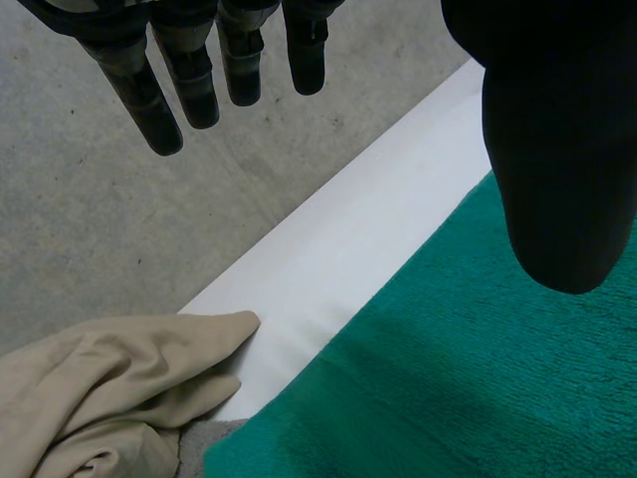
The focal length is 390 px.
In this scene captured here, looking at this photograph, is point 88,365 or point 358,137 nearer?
point 88,365

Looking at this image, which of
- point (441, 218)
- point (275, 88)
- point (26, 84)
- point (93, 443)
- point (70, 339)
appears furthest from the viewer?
point (275, 88)

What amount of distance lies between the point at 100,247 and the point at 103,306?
0.089 meters

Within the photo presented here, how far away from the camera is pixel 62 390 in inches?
9.61

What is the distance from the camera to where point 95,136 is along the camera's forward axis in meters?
0.557

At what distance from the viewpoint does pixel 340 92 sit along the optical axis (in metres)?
0.728

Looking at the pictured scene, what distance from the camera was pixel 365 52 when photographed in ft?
2.444

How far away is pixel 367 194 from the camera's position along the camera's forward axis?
1.732 feet

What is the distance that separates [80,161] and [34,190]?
70mm

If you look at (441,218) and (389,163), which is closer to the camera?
(441,218)

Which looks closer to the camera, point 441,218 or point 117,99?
point 441,218

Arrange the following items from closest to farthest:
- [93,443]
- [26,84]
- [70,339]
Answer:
[93,443]
[70,339]
[26,84]

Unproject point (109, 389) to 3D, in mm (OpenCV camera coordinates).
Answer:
(-136, 96, 252)

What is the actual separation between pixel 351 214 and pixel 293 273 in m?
0.110

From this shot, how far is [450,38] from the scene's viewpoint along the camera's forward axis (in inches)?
32.95

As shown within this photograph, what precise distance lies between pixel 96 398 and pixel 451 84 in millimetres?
777

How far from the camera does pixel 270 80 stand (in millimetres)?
665

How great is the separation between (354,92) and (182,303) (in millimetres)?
493

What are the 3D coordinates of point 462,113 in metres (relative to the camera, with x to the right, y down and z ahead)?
(0.210, -0.190, 0.571)

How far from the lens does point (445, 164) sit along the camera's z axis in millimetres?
450

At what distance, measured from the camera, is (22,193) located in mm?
525

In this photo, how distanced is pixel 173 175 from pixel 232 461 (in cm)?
47.3

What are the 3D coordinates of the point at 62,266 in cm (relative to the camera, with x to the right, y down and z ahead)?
(-36.7, 3.4, 55.3)
